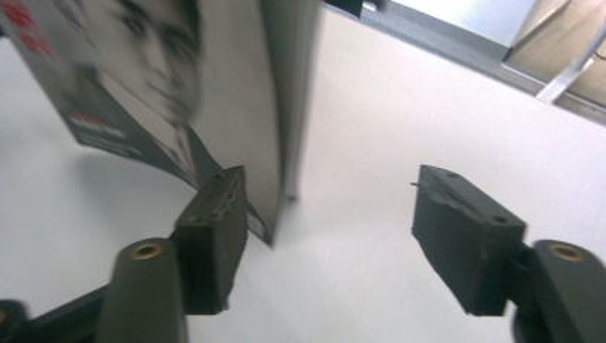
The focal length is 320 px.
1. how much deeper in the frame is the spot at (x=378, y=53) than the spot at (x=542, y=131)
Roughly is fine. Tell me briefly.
It's 3 inches deeper.
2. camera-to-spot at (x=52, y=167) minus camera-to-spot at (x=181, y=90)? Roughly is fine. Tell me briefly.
The spot at (x=52, y=167) is farther by 4 inches.
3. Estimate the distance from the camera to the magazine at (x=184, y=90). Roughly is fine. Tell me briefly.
Depth: 7 inches.
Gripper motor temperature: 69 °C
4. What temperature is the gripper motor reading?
The gripper motor is reading 69 °C.
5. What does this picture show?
It shows a robot gripper's two fingers open above a white surface, next to a standing printed item with a face on it.
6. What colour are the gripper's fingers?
The gripper's fingers are black.
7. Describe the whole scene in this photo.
Two dark gripper fingers reach in from the bottom of the view over a pale, smooth surface. On the left stands a blurry grey item printed with a person's face and some red lettering. Part of the background beyond the surface's edge shows at the top right.
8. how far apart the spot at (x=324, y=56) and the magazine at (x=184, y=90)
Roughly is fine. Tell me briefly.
Around 10 inches, point to point.
